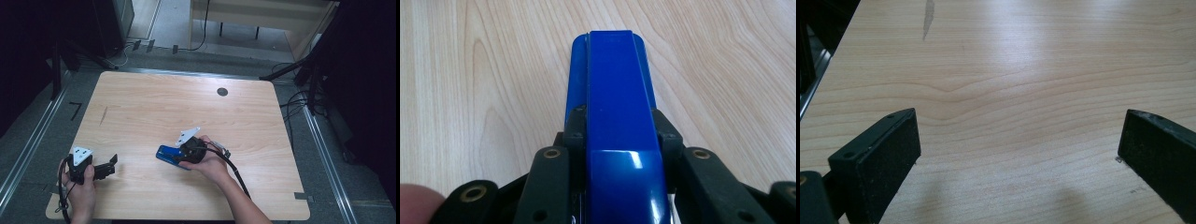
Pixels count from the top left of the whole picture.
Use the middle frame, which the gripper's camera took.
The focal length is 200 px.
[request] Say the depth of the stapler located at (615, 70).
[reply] Approx. 9.4 cm
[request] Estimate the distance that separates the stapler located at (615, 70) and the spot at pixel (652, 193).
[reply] Approx. 5.4 cm
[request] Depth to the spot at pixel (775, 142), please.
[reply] Approx. 12.0 cm
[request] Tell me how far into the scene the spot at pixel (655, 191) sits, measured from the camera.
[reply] Approx. 6.6 cm
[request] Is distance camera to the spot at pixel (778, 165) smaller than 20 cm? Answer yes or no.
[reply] Yes
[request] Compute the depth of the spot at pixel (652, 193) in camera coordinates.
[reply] Approx. 6.6 cm
